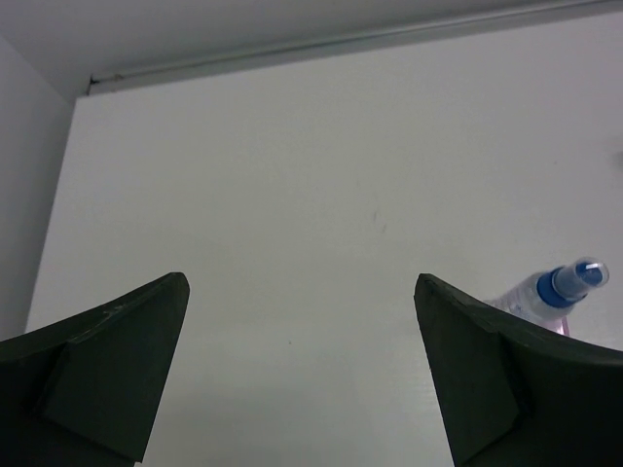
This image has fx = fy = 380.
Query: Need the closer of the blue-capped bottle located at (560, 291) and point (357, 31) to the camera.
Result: The blue-capped bottle located at (560, 291)
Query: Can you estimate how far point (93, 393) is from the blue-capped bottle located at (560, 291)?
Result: Approximately 228 mm
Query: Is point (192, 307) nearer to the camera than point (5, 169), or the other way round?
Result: Point (192, 307)
